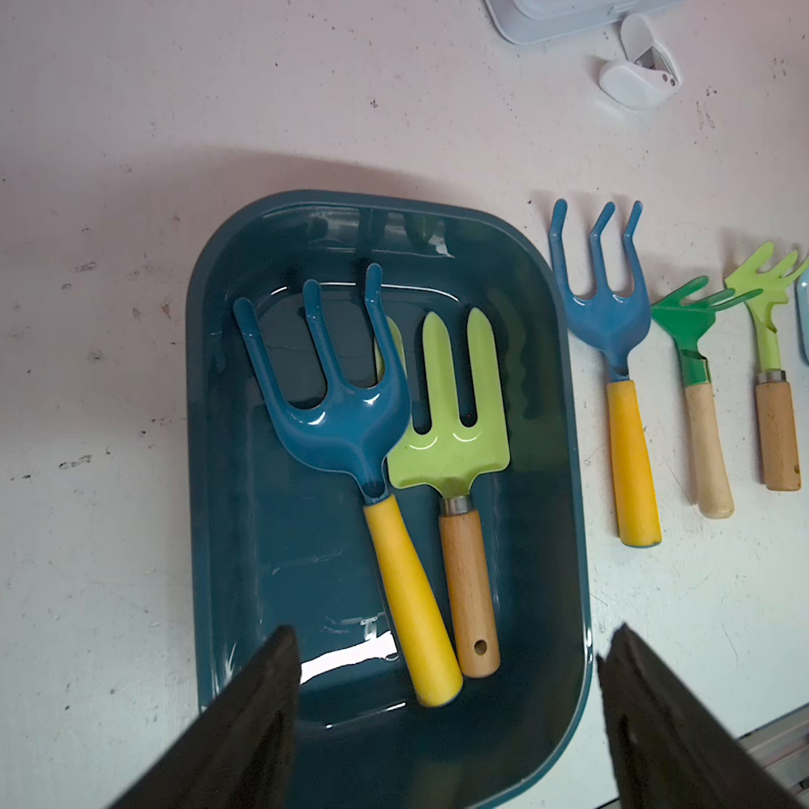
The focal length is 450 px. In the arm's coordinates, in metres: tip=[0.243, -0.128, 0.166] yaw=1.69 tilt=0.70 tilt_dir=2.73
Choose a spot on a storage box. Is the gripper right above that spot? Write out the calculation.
Storage box: at (284, 560)
Going straight down, the gripper lands at: (334, 537)
Error right in the picture: about -0.024 m
Error up in the picture: about -0.009 m
Picture right, in the arm's axes = (cos(yaw), sin(yaw)) = (cos(1.69), sin(1.69)) = (-0.119, 0.993)
Picture up, in the arm's axes = (-sin(yaw), cos(yaw)) = (-0.993, -0.119)
Move = error right * picture right + error up * picture up = -0.024 * (-0.119, 0.993) + (-0.009) * (-0.993, -0.119) = (0.012, -0.023) m
Target = tip + move = (0.243, -0.128) + (0.012, -0.023) = (0.255, -0.151) m
Distance to move = sqrt(0.012^2 + (-0.023)^2) = 0.026 m
Lined up (within 0.02 m)? 0.026 >= 0.02, so no
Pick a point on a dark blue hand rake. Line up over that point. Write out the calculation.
Dark blue hand rake: at (334, 420)
Going straight down, the gripper lands at: (334, 537)
Error right in the picture: about -0.003 m
Error up in the picture: about 0.056 m
Picture right, in the arm's axes = (cos(yaw), sin(yaw)) = (cos(1.69), sin(1.69)) = (-0.119, 0.993)
Picture up, in the arm's axes = (-sin(yaw), cos(yaw)) = (-0.993, -0.119)
Move = error right * picture right + error up * picture up = -0.003 * (-0.119, 0.993) + 0.056 * (-0.993, -0.119) = (-0.055, -0.010) m
Target = tip + move = (0.243, -0.128) + (-0.055, -0.010) = (0.188, -0.138) m
Distance to move = sqrt((-0.055)^2 + (-0.010)^2) = 0.056 m
Lined up to begin with (within 0.02 m)? 0.056 >= 0.02, so no
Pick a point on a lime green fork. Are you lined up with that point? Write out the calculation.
Lime green fork: at (456, 433)
Going straight down, the gripper lands at: (334, 537)
Error right in the picture: about 0.063 m
Error up in the picture: about 0.050 m
Picture right, in the arm's axes = (cos(yaw), sin(yaw)) = (cos(1.69), sin(1.69)) = (-0.119, 0.993)
Picture up, in the arm's axes = (-sin(yaw), cos(yaw)) = (-0.993, -0.119)
Move = error right * picture right + error up * picture up = 0.063 * (-0.119, 0.993) + 0.050 * (-0.993, -0.119) = (-0.057, 0.057) m
Target = tip + move = (0.243, -0.128) + (-0.057, 0.057) = (0.186, -0.071) m
Distance to move = sqrt((-0.057)^2 + 0.057^2) = 0.081 m
Lined up (within 0.02 m)? 0.081 >= 0.02, so no
